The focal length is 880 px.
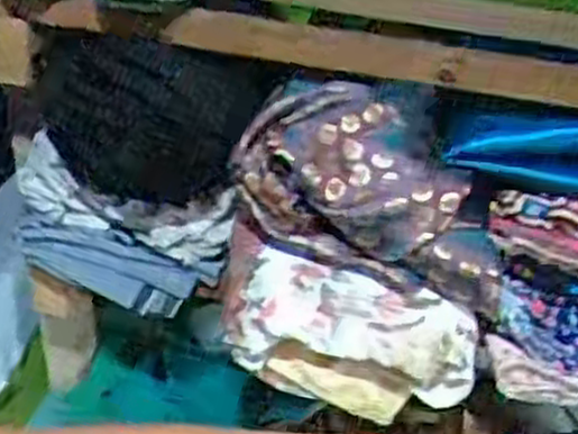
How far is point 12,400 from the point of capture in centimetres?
106.0

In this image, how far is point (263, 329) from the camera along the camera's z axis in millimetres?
695

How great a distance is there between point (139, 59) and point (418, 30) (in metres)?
0.260

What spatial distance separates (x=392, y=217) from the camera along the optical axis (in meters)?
0.676

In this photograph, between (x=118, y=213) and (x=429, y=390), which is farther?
(x=118, y=213)

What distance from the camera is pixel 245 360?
2.367ft

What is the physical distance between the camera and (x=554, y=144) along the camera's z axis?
0.695 metres

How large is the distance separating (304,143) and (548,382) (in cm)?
29.0

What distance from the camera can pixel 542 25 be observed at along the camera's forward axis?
85.7 cm

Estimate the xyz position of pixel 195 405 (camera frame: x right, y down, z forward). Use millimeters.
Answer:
(-110, 223, 1056)

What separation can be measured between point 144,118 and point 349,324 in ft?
0.844

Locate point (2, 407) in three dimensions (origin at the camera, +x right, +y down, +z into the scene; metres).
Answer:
(-0.334, 0.223, 1.051)

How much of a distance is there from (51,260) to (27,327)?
10.29 inches

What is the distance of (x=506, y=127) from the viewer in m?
0.695

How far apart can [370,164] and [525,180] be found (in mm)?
129

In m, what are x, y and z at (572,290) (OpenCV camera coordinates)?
(0.232, 0.060, 0.712)

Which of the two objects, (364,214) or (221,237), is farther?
(221,237)

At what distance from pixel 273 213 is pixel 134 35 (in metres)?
0.180

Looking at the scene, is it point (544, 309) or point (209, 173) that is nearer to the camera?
point (544, 309)

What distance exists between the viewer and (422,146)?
696 mm

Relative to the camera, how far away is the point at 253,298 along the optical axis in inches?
27.76
